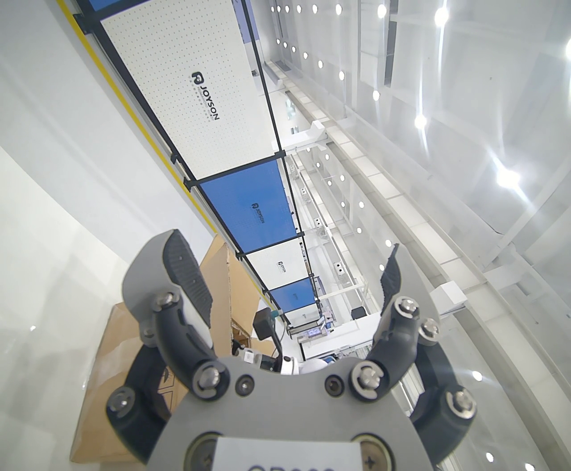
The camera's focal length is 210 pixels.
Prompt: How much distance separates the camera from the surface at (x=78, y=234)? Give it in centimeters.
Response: 35.9 cm

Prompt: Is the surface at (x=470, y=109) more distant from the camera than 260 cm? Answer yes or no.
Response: yes

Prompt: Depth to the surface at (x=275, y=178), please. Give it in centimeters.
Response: 262.2 cm

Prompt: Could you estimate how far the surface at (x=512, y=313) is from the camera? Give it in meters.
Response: 5.262 m

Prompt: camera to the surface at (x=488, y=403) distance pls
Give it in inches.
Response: 197.0 in

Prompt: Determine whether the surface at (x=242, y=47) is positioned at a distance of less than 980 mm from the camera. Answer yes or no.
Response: no

